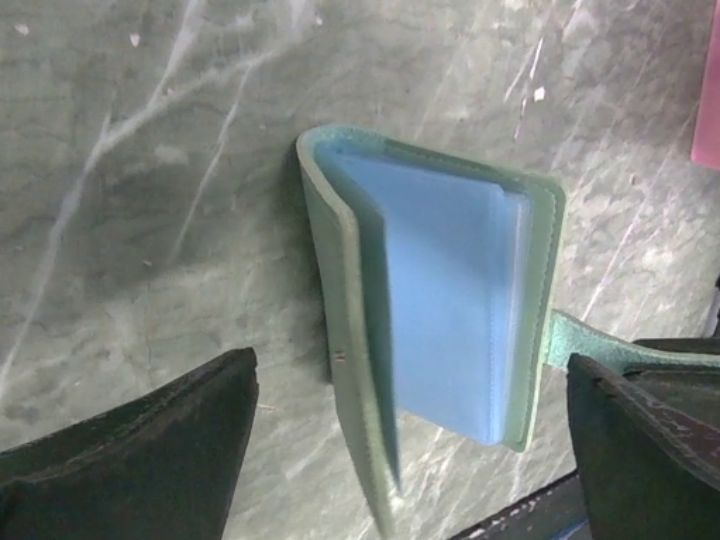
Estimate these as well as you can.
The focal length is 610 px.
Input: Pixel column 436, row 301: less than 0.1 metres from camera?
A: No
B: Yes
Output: A
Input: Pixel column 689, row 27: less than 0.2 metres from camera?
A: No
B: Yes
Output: A
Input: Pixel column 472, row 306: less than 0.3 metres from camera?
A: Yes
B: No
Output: A
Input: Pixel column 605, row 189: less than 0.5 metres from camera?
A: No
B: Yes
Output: B
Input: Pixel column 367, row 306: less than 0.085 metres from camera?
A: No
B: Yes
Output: A
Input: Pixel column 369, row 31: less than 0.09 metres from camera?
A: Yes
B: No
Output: B
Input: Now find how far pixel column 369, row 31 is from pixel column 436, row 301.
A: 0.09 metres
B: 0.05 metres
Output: A
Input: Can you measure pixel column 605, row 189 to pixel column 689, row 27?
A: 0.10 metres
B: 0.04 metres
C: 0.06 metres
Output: A
